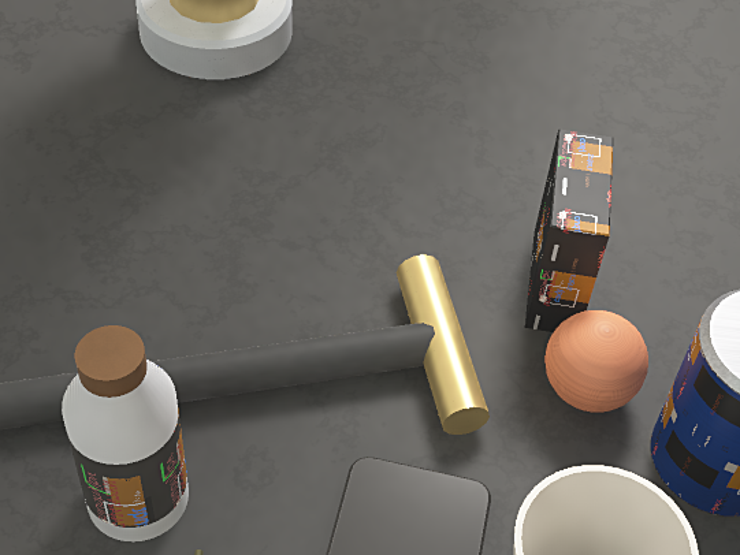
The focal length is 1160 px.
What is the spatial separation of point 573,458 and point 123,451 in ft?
0.819

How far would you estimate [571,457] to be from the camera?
25.14 inches

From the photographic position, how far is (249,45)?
2.641 feet

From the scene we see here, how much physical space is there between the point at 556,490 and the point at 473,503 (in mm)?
93

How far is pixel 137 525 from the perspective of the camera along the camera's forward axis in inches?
22.88

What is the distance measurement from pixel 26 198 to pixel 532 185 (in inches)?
12.91

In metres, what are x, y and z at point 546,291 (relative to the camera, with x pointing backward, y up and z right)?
(-0.666, -0.008, 0.101)

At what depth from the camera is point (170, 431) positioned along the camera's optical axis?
1.784 ft

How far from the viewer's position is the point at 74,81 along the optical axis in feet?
2.674

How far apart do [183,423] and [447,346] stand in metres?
0.152

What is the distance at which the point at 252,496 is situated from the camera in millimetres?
613

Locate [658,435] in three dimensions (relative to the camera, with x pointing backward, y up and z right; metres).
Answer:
(-0.624, -0.085, 0.155)

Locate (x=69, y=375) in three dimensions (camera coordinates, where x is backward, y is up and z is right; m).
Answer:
(-0.628, -0.052, -0.161)

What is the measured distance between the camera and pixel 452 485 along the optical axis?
61.4cm

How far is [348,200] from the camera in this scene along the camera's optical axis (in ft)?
2.478

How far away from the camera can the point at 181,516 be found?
23.77 inches
